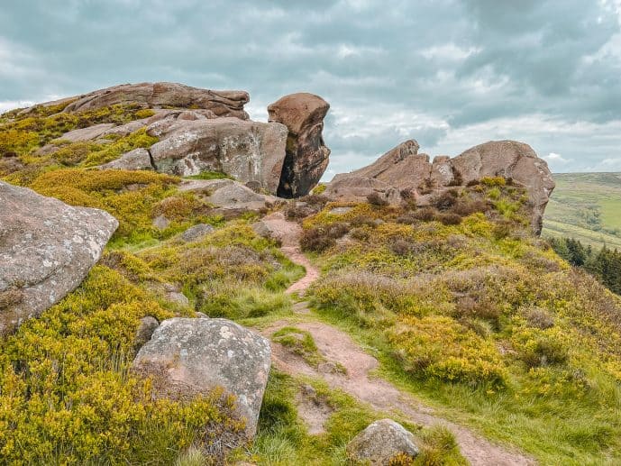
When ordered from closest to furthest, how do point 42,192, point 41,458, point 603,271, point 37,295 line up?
point 41,458
point 37,295
point 42,192
point 603,271

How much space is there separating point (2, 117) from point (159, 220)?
169ft

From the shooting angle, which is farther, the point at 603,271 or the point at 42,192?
the point at 603,271

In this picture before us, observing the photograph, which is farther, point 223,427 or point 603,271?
point 603,271

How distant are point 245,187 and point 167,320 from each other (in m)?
24.4

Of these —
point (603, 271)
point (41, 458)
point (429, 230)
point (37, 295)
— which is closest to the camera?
point (41, 458)

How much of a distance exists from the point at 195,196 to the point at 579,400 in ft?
82.0

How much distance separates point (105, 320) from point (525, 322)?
11.0 metres

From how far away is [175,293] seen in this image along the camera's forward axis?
11.1m

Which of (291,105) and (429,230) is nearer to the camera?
(429,230)

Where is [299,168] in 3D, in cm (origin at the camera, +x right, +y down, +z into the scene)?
(-119, -715, 4469)

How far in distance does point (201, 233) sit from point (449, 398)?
56.4 feet

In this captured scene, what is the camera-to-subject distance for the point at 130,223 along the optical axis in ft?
82.2

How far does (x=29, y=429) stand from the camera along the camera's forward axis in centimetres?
507

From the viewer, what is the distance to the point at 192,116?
140 feet

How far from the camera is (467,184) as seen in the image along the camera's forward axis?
3138 centimetres

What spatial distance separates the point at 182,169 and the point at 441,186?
21.6 m

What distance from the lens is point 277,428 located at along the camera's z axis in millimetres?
6930

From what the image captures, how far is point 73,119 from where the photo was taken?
156ft

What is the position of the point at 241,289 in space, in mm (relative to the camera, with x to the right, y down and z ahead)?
(-2404, 1967, 14039)

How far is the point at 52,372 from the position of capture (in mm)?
5926

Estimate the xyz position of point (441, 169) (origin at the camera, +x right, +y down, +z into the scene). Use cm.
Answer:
(1137, -549, 3528)

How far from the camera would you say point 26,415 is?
5.21 metres
